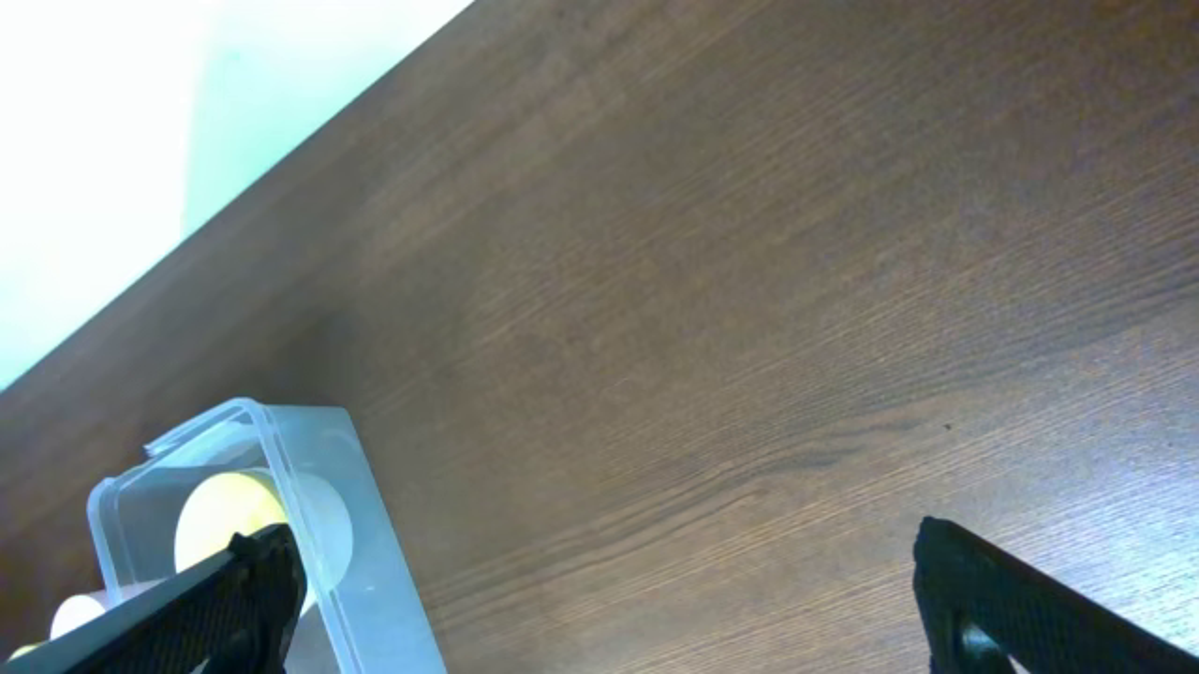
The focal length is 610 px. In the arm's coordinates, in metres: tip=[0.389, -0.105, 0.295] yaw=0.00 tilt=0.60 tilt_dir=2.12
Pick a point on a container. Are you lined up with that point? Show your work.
Container: at (364, 633)
Where the gripper would land if lowered vertically: (759, 427)
Gap right in the picture ≈ -0.251 m
Gap up in the picture ≈ -0.141 m
Picture right, in the arm's axes = (cos(yaw), sin(yaw)) = (cos(0.00), sin(0.00)) = (1.000, 0.000)
Picture up, in the arm's axes = (-sin(yaw), cos(yaw)) = (0.000, 1.000)
Move = gap right × picture right + gap up × picture up = -0.251 × (1.000, 0.000) + (-0.141) × (0.000, 1.000) = (-0.251, -0.141) m
Target = tip + move = (0.389, -0.105) + (-0.251, -0.141) = (0.138, -0.246) m
Length of the move = √((-0.251)² + (-0.141)²) = 0.288 m
Lined up (within 0.02 m)? 0.288 ≥ 0.02, so no
